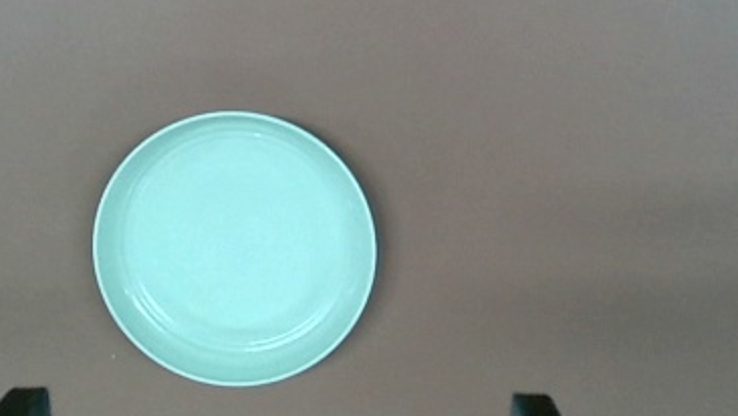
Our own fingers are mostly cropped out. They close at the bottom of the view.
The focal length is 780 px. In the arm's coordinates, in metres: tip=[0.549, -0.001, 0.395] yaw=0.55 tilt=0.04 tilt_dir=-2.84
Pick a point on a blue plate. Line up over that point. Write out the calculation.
Blue plate: at (234, 233)
Where the gripper would land: (340, 150)
Error right in the picture ≈ -0.077 m
Error up in the picture ≈ -0.059 m
Picture right, in the arm's axes = (cos(yaw), sin(yaw)) = (cos(0.55), sin(0.55)) = (0.853, 0.523)
Picture up, in the arm's axes = (-sin(yaw), cos(yaw)) = (-0.523, 0.853)
Move = error right × picture right + error up × picture up = -0.077 × (0.853, 0.523) + (-0.059) × (-0.523, 0.853) = (-0.035, -0.091) m
Goal = tip + move = (0.549, -0.001) + (-0.035, -0.091) = (0.514, -0.092) m
Distance to move = √((-0.035)² + (-0.091)²) = 0.097 m
Lined up already (within 0.02 m)? 0.097 ≥ 0.02, so no
